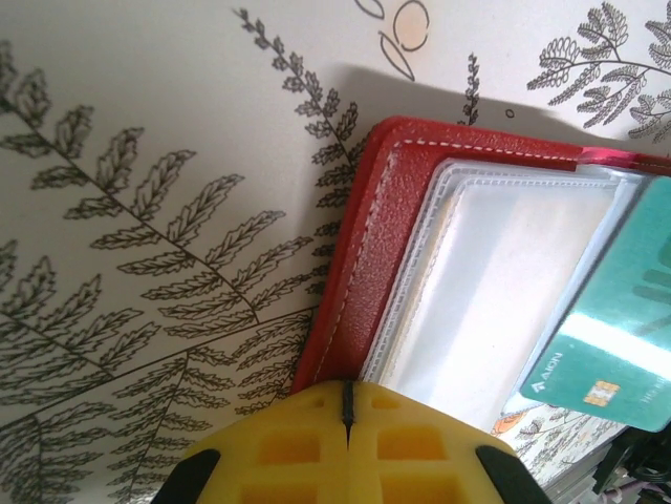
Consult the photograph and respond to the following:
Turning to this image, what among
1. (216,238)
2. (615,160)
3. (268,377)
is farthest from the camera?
(615,160)

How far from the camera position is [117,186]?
0.053 m

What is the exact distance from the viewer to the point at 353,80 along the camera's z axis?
0.209 ft

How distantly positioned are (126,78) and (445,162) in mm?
48

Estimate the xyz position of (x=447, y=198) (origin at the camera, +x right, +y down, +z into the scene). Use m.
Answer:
(0.019, -0.009, 0.071)

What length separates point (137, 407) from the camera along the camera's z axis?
70 mm

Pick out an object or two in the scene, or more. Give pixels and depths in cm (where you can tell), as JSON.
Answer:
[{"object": "teal card", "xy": [619, 303]}, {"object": "card holder", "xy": [362, 243], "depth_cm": 7.1}]

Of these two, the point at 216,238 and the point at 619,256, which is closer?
the point at 216,238

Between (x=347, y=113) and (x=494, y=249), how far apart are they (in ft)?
0.135

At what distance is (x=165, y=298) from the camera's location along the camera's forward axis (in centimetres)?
6.4

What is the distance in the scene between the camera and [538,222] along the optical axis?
0.280 ft

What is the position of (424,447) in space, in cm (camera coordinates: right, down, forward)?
(1.5, 3.3, 7.0)

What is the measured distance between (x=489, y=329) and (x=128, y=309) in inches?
3.08

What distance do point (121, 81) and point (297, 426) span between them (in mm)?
58

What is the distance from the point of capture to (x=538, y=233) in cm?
8.8

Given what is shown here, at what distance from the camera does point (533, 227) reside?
86 mm

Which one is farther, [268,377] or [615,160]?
[615,160]

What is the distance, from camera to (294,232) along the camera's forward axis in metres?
0.071
